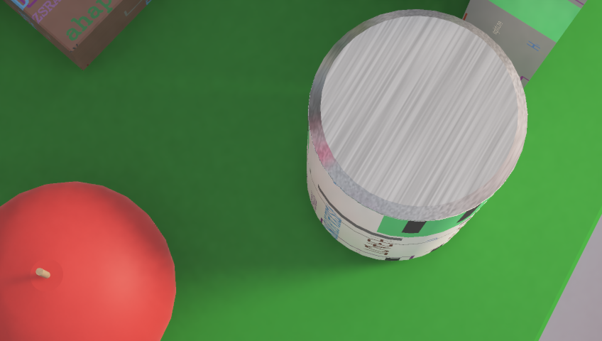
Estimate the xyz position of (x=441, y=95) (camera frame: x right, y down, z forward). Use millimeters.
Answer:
(47, -25, 339)

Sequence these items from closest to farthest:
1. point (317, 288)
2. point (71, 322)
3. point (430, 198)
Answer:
point (430, 198)
point (71, 322)
point (317, 288)

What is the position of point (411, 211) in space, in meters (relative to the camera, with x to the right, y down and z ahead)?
(0.036, 0.013, 0.332)

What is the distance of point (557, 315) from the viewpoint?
3.794ft

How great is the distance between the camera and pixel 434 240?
0.388 metres

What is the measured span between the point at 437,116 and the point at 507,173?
30 mm

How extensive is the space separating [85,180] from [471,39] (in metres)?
0.190

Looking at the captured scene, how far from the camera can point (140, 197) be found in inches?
17.47

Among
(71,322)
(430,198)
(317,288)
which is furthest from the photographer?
(317,288)

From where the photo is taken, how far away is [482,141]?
0.336 m

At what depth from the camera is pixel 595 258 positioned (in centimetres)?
117.1

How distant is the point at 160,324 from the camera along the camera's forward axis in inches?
15.22

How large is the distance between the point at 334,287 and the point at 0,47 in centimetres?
18.5

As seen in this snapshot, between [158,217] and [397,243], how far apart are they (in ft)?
0.375

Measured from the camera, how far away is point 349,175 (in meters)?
0.333

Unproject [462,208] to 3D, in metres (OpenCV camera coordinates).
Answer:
(0.053, 0.013, 0.334)

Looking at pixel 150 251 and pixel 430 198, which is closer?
pixel 430 198

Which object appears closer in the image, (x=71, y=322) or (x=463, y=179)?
(x=463, y=179)

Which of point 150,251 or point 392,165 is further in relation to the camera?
point 150,251

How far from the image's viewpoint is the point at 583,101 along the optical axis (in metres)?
0.453

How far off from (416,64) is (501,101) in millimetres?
31

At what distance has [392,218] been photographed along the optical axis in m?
0.336

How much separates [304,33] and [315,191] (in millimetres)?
94
